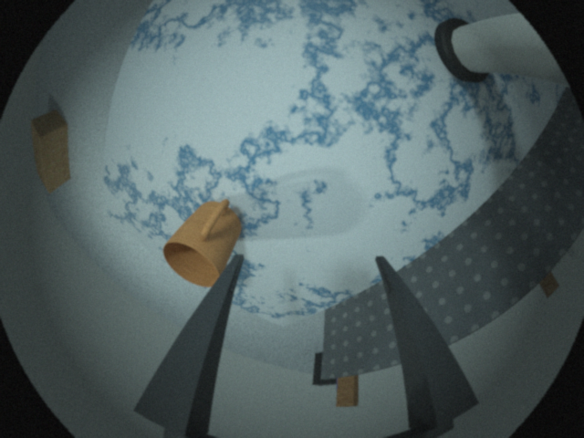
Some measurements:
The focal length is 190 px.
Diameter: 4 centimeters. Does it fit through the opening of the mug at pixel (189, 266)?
yes
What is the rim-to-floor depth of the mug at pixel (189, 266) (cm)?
9 centimeters
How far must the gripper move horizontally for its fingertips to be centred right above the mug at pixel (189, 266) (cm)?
18 centimeters
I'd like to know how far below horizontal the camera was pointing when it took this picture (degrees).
54°
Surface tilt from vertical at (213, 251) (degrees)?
1°
